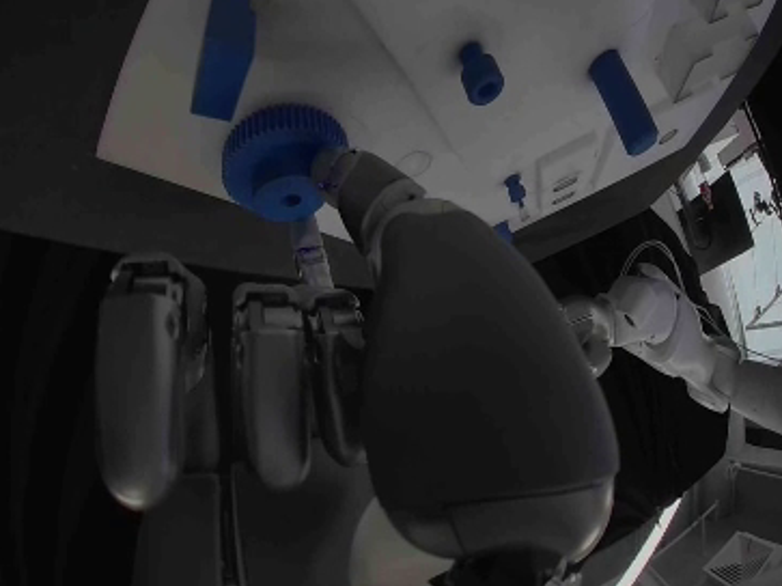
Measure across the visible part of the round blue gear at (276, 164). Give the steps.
Real size ≈ 4.7 cm
Edge pixels: (256, 212), (303, 105)
Apparent size = √((303 - 256)² + (212 - 105)²) = 117 px
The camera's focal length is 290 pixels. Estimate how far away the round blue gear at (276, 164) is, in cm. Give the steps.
Depth = focal length · real size / apparent size = 290 · 4.7 / 117 = 11.6 cm
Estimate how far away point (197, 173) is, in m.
0.124
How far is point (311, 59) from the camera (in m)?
0.093
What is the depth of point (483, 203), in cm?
25.1
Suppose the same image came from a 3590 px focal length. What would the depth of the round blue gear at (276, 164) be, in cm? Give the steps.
Depth = focal length · real size / apparent size = 3590 · 4.7 / 117 = 144.2 cm
